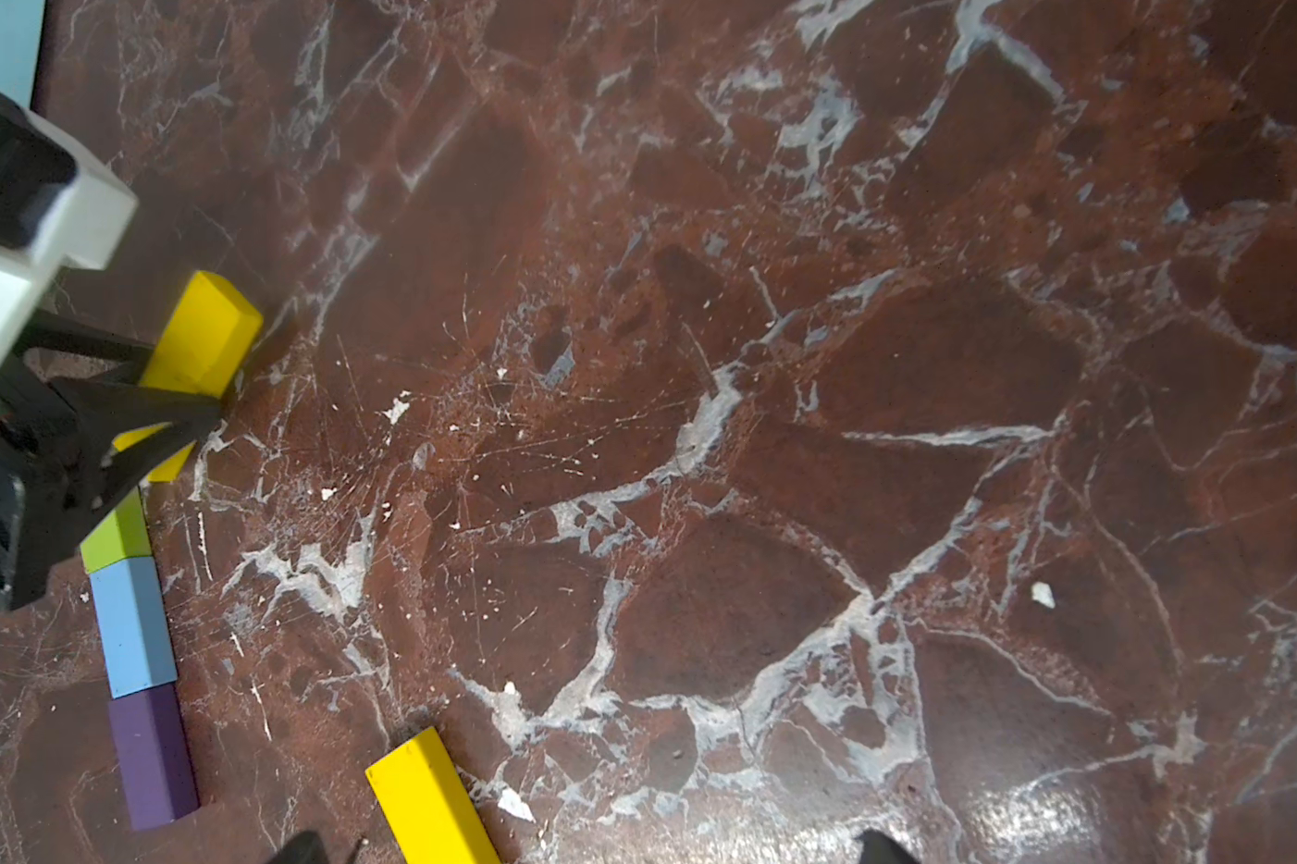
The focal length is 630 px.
(1) How wide is the purple block at column 141, row 713 where the fingers would close on it?
1: 33 mm
2: 12 mm
3: 20 mm
4: 7 mm
Solution: 1: 33 mm
(2) Give the depth of the purple block at column 141, row 713 relative to the camera.
1: 456 mm
2: 303 mm
3: 202 mm
4: 134 mm
Solution: 2: 303 mm
(3) how far away is the light blue block at column 129, row 594 from the purple block at column 141, row 713
1: 54 mm
2: 106 mm
Solution: 1: 54 mm
